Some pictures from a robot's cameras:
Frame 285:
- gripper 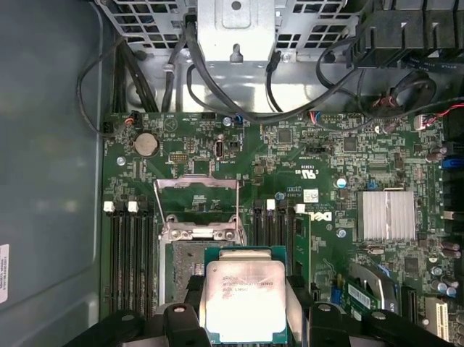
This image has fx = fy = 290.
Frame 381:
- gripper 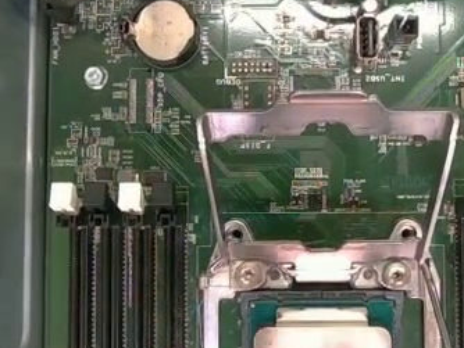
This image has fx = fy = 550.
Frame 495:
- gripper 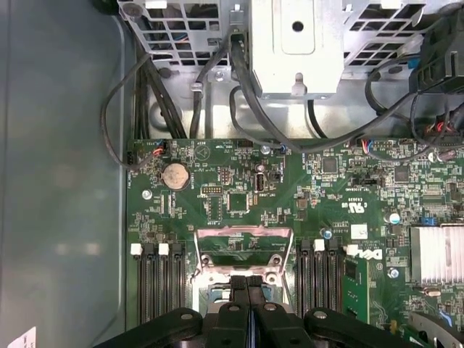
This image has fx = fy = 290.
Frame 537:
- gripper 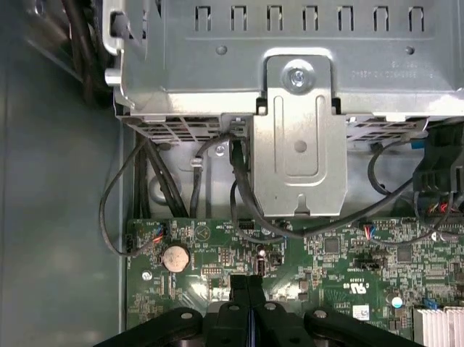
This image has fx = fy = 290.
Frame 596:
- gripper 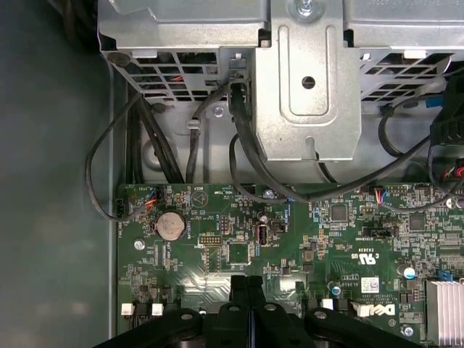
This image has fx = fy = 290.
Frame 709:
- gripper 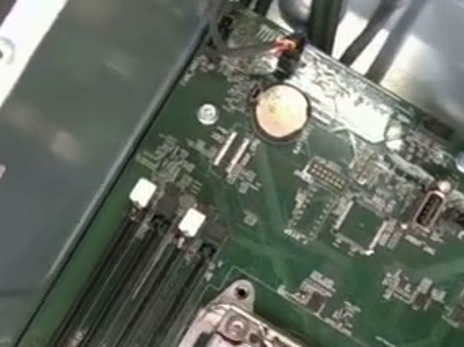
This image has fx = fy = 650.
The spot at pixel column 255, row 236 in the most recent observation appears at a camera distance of 24.7 centimeters.
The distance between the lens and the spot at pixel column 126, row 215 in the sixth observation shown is 24.2 centimeters.
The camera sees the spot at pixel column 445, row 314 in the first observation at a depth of 23.5 centimeters.
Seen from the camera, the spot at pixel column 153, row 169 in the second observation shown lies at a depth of 18.4 centimeters.
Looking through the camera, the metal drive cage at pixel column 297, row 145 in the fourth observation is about 14.9 centimeters away.
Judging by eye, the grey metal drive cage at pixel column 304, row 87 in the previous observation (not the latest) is 13.2 centimeters from the camera.
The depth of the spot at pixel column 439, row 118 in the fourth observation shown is 16.1 centimeters.
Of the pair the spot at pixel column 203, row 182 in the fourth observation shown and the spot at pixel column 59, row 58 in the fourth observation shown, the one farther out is the spot at pixel column 203, row 182 in the fourth observation shown.
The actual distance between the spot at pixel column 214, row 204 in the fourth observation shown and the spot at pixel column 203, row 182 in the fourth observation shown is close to 2.1 centimeters.
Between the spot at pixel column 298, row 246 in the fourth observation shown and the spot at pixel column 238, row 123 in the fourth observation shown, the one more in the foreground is the spot at pixel column 238, row 123 in the fourth observation shown.
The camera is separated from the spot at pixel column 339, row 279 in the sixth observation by 24.6 centimeters.
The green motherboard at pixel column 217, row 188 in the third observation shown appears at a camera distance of 22.9 centimeters.
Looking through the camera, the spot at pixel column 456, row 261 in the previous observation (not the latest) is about 20.9 centimeters away.
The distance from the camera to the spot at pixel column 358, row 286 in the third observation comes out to 20.0 centimeters.
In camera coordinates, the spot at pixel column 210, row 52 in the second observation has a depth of 18.4 centimeters.
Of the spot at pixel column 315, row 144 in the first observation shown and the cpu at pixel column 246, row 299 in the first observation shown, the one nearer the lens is the cpu at pixel column 246, row 299 in the first observation shown.
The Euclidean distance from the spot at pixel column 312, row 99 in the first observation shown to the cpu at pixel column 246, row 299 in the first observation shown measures 19.6 centimeters.
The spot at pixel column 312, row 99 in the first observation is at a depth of 27.1 centimeters.
